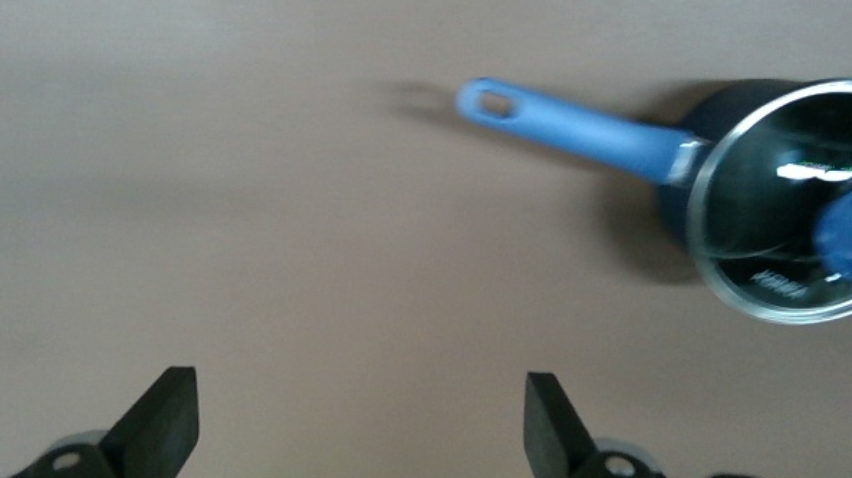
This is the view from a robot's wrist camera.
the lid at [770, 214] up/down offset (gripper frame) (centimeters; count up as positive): 2.7
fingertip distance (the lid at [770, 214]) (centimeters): 36.1
